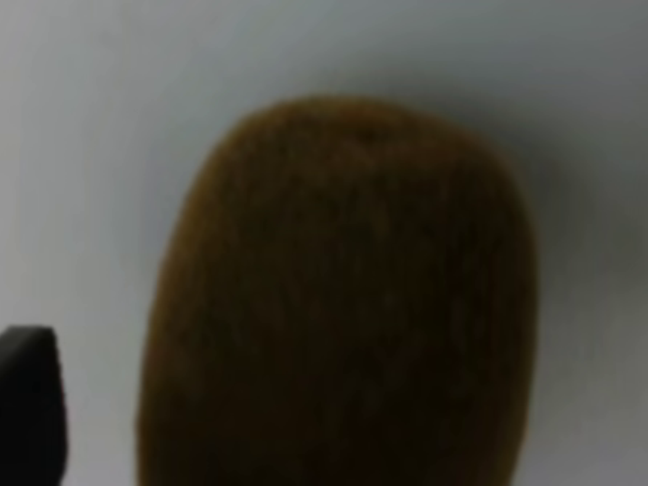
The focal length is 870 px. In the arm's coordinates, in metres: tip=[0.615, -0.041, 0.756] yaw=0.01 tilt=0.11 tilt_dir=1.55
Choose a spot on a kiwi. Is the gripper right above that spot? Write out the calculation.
Kiwi: at (340, 297)
Where the gripper would land: (373, 367)
Gap right in the image: about -0.005 m
Gap up in the image: about 0.010 m
Image right, in the arm's axes = (cos(yaw), sin(yaw)) = (cos(0.01), sin(0.01)) = (1.000, 0.010)
Image up, in the arm's axes = (-sin(yaw), cos(yaw)) = (-0.010, 1.000)
Move = gap right * image right + gap up * image up = -0.005 * (1.000, 0.010) + 0.010 * (-0.010, 1.000) = (-0.005, 0.010) m
New position = tip + move = (0.615, -0.041) + (-0.005, 0.010) = (0.610, -0.031) m
Distance to move = sqrt((-0.005)^2 + 0.010^2) = 0.011 m
Lined up (within 0.02 m)? 0.011 < 0.02, so yes
